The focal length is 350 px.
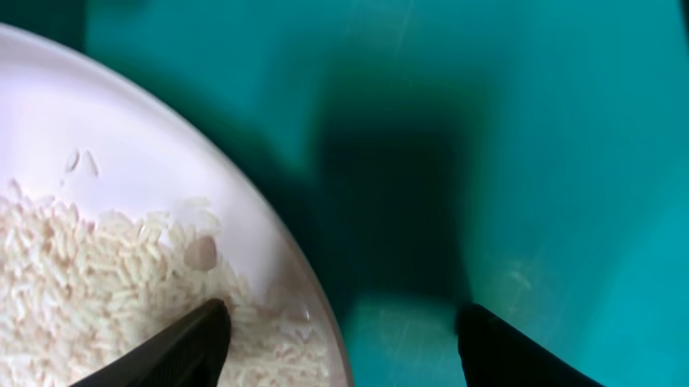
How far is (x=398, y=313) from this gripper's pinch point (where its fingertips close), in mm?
17

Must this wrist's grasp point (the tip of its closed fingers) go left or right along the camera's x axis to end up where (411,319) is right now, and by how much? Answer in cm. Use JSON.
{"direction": "right", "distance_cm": 2.0}

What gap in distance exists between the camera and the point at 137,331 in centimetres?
9.6

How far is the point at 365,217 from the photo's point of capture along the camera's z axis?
0.312 ft

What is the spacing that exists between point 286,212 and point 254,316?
29 mm

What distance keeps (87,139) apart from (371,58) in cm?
7.0

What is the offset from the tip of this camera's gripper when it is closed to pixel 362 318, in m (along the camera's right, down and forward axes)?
(0.006, 0.003, 0.007)

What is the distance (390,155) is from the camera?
90 millimetres

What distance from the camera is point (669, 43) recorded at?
0.078m

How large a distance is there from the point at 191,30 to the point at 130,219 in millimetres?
51

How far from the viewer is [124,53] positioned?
0.091m

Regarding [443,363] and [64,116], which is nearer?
[64,116]

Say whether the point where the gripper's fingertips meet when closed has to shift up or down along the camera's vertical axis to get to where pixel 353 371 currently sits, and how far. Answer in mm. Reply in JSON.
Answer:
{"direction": "down", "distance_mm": 21}

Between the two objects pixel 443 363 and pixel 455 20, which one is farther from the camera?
pixel 443 363

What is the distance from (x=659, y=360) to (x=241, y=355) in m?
0.116

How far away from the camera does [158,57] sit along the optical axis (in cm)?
9.0

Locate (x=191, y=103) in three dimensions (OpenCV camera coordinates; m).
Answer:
(-0.041, -0.024, 0.092)

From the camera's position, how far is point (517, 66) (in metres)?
0.082

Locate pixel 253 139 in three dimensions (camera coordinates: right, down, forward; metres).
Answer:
(-0.024, -0.015, 0.093)

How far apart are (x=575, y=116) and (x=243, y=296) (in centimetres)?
9.5

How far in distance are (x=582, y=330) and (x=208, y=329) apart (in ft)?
0.327

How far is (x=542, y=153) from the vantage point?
0.284 ft

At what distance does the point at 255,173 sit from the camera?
3.74 inches

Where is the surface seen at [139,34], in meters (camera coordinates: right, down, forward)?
(-0.053, -0.041, 0.089)
